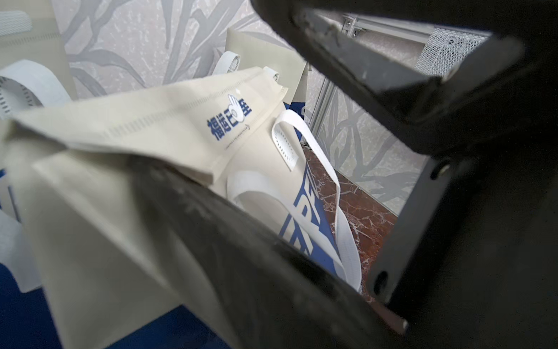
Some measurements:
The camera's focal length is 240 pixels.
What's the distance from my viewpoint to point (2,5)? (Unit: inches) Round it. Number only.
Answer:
5
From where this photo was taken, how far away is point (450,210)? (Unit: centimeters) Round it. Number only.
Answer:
7
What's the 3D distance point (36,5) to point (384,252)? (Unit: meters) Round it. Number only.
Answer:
0.26
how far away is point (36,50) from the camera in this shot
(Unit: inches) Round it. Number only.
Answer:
6
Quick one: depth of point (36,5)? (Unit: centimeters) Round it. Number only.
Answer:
16
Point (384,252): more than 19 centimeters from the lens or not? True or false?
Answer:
false
